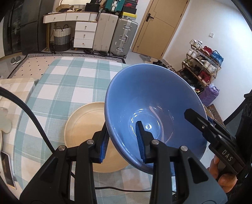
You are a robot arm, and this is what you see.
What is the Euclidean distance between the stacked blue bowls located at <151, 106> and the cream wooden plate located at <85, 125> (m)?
0.244 m or so.
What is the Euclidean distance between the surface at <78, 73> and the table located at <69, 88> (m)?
0.133 m or so.
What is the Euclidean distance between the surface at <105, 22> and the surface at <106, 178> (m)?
2.063 m or so.
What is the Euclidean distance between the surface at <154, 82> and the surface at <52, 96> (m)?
0.425 m or so.
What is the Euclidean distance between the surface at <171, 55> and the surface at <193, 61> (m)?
1.017 m or so.
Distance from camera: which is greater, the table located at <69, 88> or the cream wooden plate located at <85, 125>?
The table, by depth.
